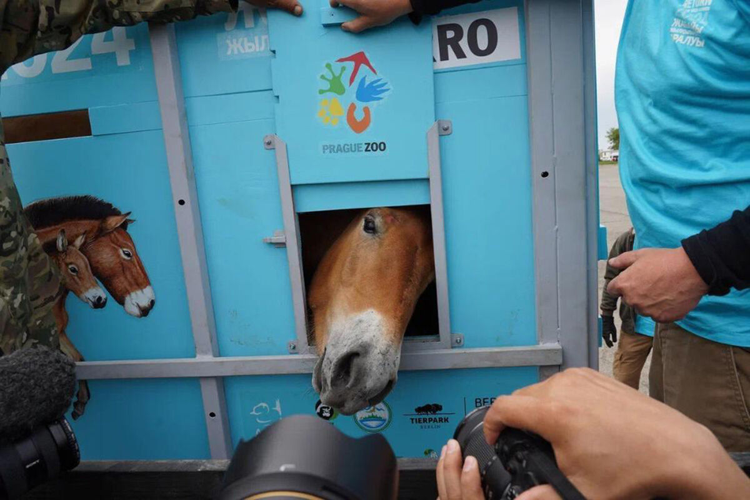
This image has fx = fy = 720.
Let me know the length of the metal bracket at (x=440, y=232).
Answer:
0.47 meters.
